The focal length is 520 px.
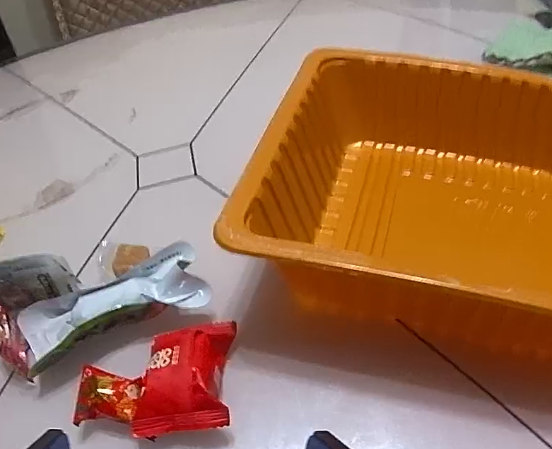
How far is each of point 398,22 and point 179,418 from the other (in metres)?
0.51

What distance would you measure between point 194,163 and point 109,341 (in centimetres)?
16.6

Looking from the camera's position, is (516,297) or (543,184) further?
(543,184)

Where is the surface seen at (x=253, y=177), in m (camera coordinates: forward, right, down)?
(0.271, -0.011, -0.024)

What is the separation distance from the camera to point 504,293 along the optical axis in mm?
202

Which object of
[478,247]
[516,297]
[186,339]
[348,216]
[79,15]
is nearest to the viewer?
[516,297]

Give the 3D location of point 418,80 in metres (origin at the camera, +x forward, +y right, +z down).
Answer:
(0.358, 0.103, -0.103)

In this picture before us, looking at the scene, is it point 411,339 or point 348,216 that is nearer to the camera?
point 411,339

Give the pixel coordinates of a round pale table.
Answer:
[329,36]

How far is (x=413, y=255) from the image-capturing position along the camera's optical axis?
307 millimetres

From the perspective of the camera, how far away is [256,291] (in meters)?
0.30

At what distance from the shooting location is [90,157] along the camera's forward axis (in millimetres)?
428

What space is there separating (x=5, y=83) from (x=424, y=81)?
0.51 meters

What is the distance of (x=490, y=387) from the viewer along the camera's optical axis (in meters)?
0.24

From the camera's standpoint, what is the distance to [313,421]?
241 millimetres

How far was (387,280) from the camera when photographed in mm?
215

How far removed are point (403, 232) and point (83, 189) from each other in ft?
0.80

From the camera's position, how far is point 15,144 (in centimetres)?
47.0
